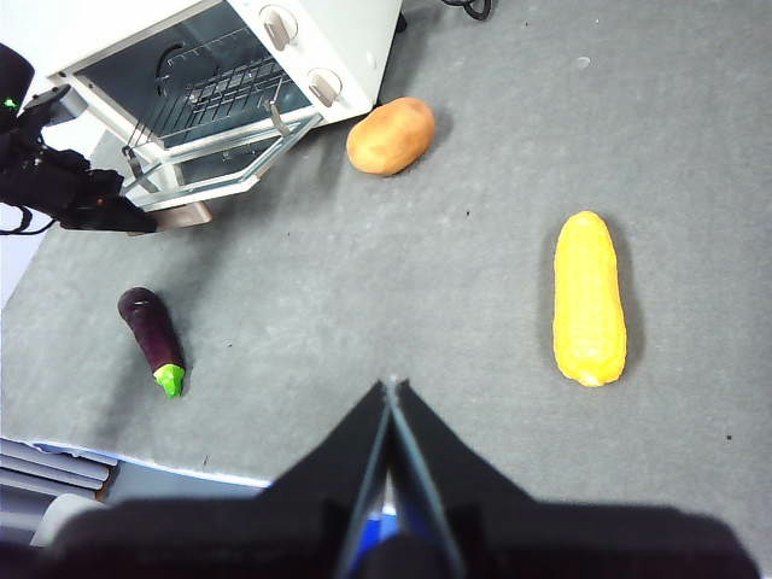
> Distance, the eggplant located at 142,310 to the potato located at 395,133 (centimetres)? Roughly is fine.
34
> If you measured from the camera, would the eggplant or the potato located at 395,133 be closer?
potato
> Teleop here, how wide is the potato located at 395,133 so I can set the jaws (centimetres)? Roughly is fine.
6
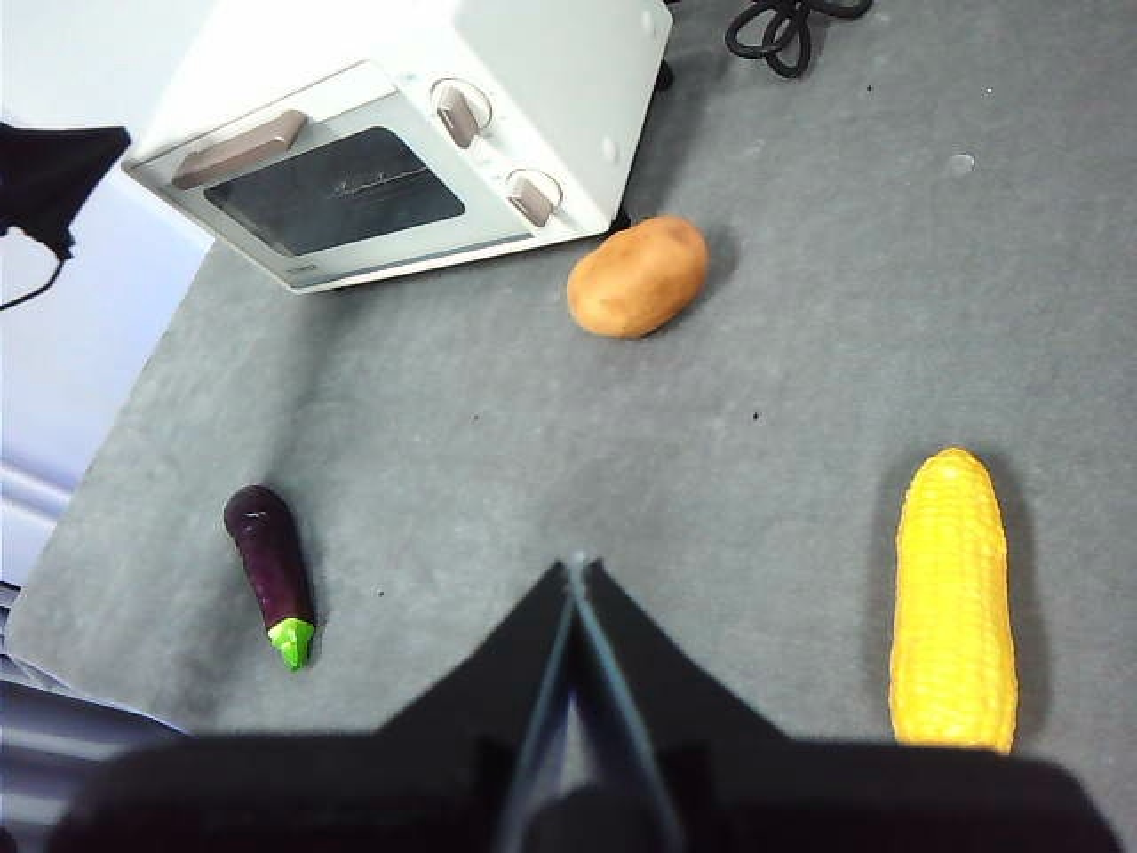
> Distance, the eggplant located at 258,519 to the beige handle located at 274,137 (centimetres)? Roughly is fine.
27
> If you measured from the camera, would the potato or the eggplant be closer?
potato
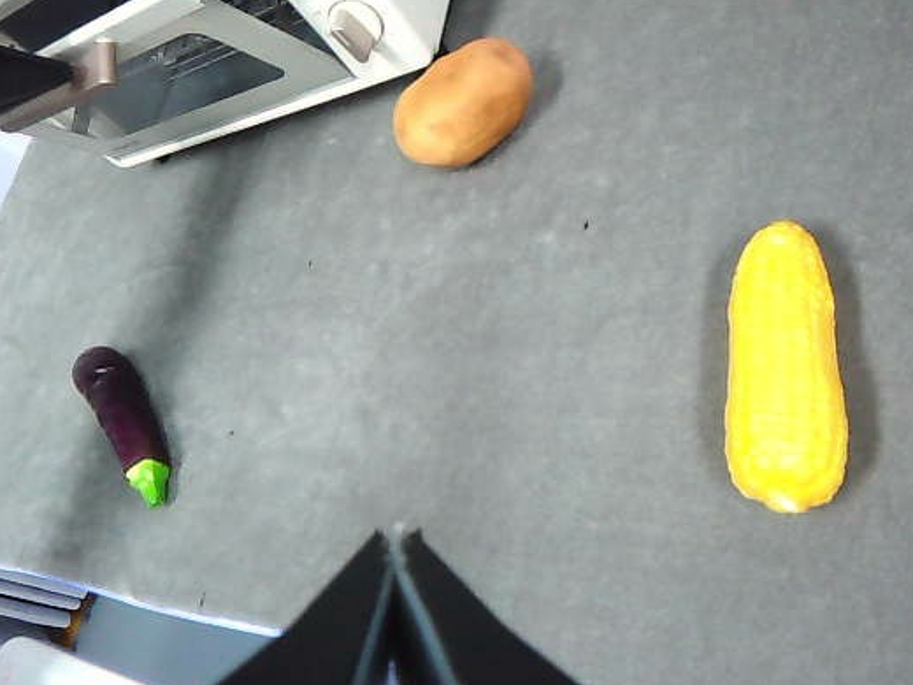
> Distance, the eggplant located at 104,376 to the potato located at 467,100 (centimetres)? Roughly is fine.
34
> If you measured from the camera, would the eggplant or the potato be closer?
potato
